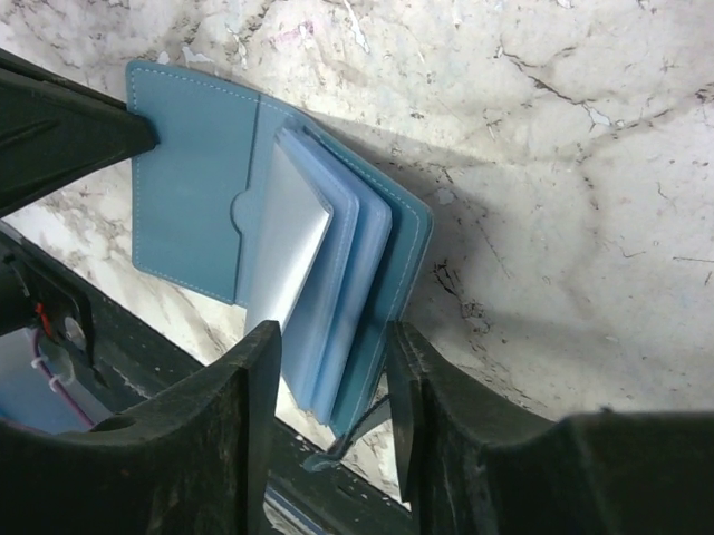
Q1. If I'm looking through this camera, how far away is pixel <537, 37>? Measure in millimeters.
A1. 127mm.

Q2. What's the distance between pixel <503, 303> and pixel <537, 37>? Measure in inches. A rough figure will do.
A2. 3in.

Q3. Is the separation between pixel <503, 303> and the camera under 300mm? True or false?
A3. True.

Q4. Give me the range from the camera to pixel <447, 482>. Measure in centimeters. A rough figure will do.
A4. 6cm.

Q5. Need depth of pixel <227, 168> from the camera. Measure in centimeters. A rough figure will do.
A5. 21cm.

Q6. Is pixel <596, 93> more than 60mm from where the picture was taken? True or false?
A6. True.

